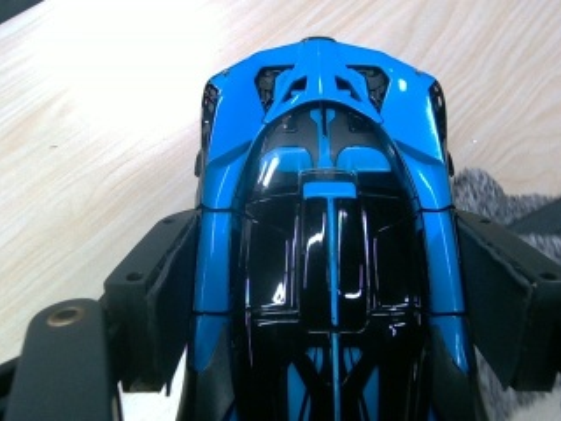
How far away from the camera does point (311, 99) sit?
0.301 feet

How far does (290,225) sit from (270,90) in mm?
37

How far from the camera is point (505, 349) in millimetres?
68

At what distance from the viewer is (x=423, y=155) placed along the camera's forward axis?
0.284 feet

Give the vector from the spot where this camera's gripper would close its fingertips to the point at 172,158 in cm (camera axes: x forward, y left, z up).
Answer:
(11.8, 7.7, 3.8)

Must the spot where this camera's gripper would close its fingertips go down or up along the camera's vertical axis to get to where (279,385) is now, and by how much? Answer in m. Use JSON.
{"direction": "down", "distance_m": 0.028}

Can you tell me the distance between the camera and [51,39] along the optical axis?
0.279m

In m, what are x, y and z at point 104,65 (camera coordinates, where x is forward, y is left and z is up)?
(0.266, 0.124, 0.102)

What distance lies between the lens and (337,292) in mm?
76

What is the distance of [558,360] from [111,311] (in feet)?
0.242

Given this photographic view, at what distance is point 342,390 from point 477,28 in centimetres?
29.3

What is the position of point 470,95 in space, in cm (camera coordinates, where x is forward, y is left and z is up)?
(24.6, -12.5, 7.5)

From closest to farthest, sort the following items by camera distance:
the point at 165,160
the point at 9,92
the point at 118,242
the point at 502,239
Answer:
the point at 502,239 < the point at 118,242 < the point at 165,160 < the point at 9,92

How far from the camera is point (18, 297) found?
19.5cm

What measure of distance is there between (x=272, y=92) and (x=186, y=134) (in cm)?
15.4

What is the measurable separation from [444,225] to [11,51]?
0.323 metres

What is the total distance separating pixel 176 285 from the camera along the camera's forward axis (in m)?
0.073

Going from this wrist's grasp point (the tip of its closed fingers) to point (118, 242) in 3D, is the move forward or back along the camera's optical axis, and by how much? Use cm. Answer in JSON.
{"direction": "forward", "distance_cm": 9.4}

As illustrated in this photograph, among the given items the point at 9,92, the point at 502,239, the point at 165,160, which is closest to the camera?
the point at 502,239

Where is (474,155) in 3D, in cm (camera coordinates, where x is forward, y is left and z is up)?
(22.5, -11.6, 3.3)

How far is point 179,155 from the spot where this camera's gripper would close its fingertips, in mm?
145

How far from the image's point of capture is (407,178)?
0.085 m

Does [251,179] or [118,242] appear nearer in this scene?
[251,179]

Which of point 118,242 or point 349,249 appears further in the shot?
point 118,242

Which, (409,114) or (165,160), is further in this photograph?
(165,160)

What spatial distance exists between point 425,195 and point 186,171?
168 mm

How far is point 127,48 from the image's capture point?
0.273 m
